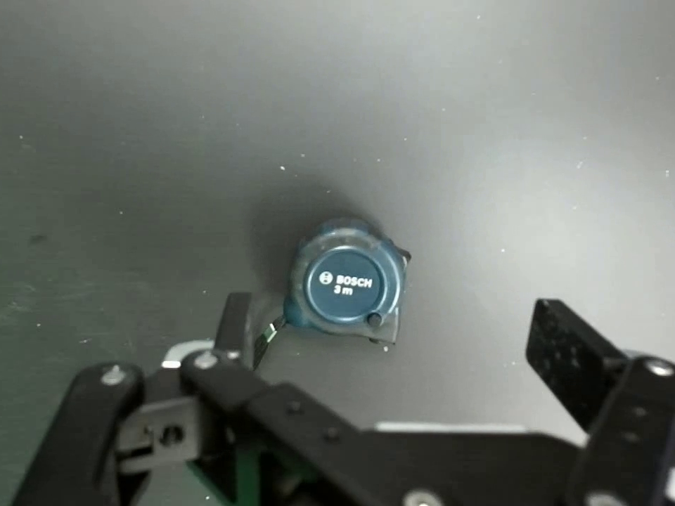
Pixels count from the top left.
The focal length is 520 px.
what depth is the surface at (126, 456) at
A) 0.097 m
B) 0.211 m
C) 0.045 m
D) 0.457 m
A
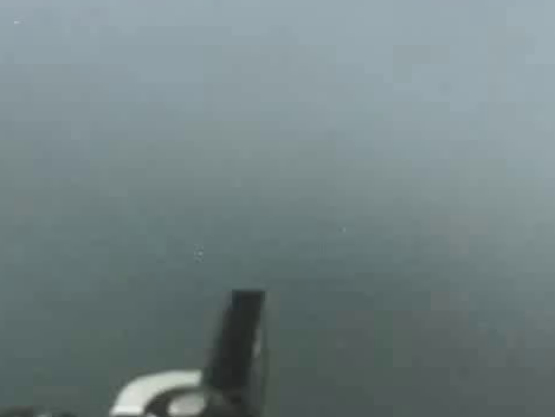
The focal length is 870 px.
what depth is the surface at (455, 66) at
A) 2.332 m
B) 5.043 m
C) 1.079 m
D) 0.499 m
D
